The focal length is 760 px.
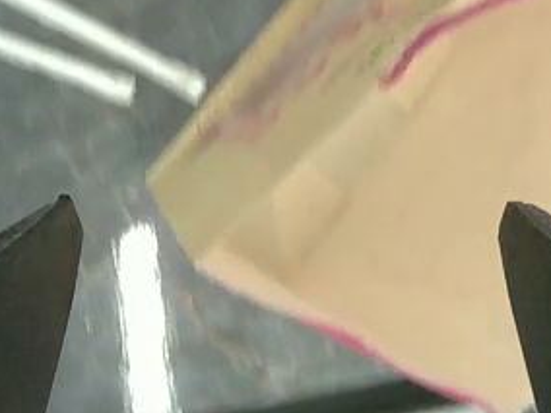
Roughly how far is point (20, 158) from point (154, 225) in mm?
88

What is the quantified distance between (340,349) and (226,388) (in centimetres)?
7.7

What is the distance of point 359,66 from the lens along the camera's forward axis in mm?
241

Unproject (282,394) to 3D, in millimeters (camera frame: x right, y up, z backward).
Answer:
(5, -117, -499)

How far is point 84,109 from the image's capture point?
1.494 ft

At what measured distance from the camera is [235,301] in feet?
1.596

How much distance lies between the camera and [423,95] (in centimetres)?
47.0

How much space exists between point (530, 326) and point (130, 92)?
0.364 metres

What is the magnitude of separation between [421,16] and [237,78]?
0.782ft

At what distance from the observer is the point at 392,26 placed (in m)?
0.248

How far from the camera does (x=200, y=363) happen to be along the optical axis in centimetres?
48.4

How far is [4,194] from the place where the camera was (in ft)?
1.472

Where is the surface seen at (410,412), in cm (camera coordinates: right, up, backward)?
(9.0, -13.5, -52.3)

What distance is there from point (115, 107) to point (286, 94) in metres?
0.192

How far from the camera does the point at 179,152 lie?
448 millimetres

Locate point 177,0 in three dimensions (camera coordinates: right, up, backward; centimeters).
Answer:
(-6.1, 12.8, -46.3)

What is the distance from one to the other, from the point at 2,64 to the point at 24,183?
2.78 inches

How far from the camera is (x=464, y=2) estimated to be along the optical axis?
0.732ft
